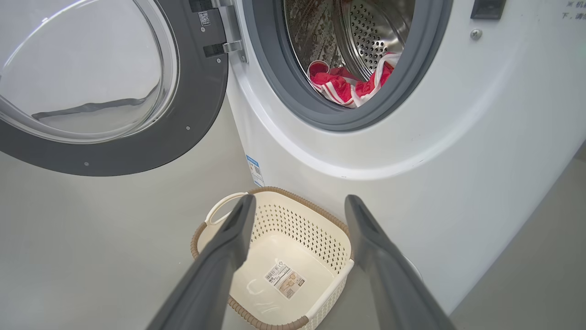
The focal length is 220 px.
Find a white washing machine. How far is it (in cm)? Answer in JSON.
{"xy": [450, 152], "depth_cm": 22.1}
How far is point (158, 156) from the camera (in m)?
0.46
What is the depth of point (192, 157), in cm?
92.4
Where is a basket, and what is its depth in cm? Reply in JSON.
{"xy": [290, 277], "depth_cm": 45.9}
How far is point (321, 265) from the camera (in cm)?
47.5
